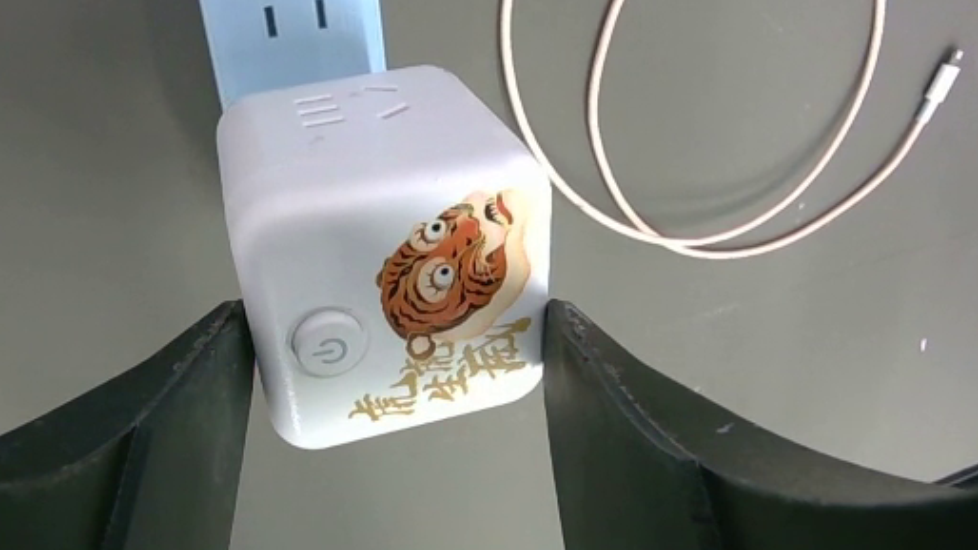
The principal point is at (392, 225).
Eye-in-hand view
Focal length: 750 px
> If the camera's axes are x right, y down, z forward, what are the coordinates of the tiger sticker relative to the camera, in inches?
(0.5, 0.3, 5.2)
